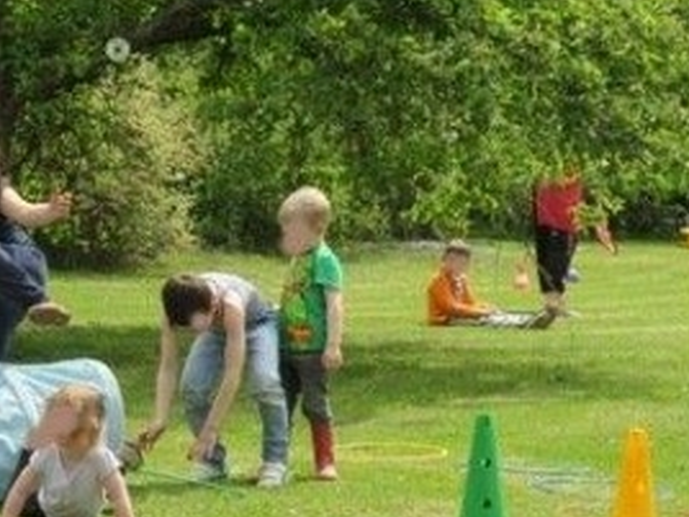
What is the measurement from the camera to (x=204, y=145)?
3431 cm

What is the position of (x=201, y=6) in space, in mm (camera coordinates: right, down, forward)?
(-1156, -2043, 20050)

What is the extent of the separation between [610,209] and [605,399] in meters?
5.50

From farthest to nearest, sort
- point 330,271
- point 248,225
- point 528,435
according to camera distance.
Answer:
point 248,225, point 528,435, point 330,271

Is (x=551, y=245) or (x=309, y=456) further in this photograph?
(x=551, y=245)

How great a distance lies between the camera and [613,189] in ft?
74.7

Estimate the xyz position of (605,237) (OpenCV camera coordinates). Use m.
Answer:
(3.20, -0.25, 30.14)

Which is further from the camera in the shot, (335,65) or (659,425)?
(335,65)

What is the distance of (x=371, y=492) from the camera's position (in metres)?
12.1

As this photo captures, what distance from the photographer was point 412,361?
20.3 metres

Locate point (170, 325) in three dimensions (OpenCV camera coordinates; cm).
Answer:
(-86, 33, 1225)

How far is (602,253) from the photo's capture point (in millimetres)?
37542

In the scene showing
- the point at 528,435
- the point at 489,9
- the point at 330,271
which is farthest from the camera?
the point at 489,9

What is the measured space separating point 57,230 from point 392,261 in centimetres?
712

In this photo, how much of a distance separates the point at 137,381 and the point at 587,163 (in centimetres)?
418

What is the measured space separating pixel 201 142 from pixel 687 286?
7.82 meters

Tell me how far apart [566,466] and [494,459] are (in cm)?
432

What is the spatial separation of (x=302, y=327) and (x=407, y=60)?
21.2ft

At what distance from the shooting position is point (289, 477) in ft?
41.2

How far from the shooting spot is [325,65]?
19.0m

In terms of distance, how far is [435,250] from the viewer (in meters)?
38.2

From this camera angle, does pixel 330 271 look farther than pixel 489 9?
No

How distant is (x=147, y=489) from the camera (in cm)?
1185
